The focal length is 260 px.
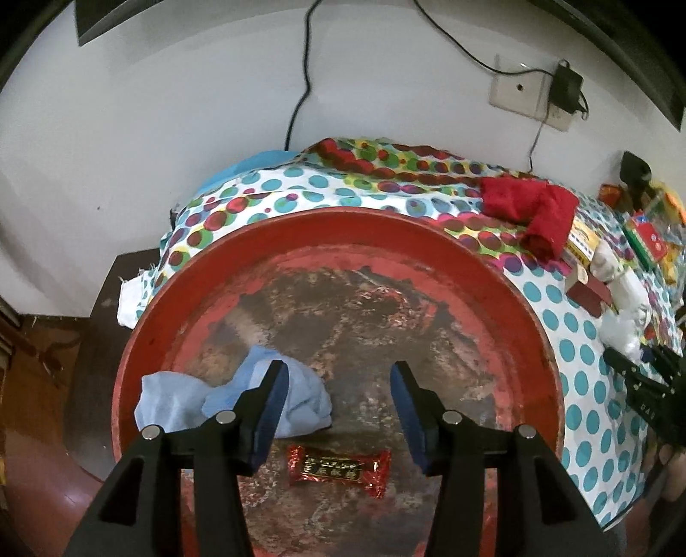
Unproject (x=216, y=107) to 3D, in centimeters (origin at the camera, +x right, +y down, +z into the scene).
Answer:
(-17.1, -26.3, 26.9)

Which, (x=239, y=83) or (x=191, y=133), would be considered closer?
(x=239, y=83)

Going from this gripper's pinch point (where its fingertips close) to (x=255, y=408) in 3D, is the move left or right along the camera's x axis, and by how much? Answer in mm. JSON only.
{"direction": "left", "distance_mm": 28}

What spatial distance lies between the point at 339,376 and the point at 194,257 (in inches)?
6.18

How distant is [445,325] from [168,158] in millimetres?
460

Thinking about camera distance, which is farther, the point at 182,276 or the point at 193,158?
the point at 193,158

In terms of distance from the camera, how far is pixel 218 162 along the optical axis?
0.343 m

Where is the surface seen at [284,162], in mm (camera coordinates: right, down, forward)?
(-69, -168, 297)

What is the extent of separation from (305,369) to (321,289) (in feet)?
0.284

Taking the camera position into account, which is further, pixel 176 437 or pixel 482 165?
pixel 482 165

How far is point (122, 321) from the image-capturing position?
368 mm

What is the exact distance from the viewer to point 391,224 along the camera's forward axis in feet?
0.733

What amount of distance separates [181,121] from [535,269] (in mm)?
509

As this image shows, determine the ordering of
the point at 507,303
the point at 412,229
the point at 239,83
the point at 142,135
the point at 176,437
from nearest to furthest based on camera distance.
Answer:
1. the point at 176,437
2. the point at 507,303
3. the point at 412,229
4. the point at 239,83
5. the point at 142,135

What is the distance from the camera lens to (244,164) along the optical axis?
30.1cm

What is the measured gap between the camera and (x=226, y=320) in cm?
21.1

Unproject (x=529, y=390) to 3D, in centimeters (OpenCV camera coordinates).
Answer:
(14.8, 7.3, 15.5)

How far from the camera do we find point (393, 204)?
274mm

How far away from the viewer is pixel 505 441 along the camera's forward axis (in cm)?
6.4

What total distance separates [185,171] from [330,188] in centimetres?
26.5

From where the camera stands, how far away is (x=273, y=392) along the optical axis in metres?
0.094

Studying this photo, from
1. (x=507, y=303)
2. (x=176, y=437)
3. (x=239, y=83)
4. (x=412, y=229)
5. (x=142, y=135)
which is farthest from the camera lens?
(x=142, y=135)

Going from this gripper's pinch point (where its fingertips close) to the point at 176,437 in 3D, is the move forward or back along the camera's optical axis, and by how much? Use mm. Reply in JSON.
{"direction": "back", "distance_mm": 64}

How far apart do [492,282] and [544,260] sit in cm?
13.3

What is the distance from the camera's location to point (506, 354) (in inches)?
7.22

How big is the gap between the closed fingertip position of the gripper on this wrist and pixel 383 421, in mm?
69

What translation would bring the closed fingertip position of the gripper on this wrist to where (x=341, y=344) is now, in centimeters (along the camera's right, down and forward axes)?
(0.2, 0.3, 6.8)
